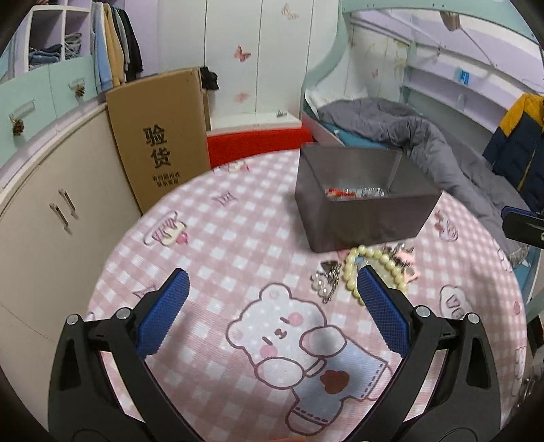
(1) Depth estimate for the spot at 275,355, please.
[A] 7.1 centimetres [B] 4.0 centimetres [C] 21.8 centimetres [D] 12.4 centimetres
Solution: D
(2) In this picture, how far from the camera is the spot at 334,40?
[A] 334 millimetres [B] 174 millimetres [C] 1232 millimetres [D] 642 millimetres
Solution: C
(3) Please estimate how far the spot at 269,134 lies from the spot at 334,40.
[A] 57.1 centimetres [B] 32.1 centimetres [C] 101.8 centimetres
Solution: C
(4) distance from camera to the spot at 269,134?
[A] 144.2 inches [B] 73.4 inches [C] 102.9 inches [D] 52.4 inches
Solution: D
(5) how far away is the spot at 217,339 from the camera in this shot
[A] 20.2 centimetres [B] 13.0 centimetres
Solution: B
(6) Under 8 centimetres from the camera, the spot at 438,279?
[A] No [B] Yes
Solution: A
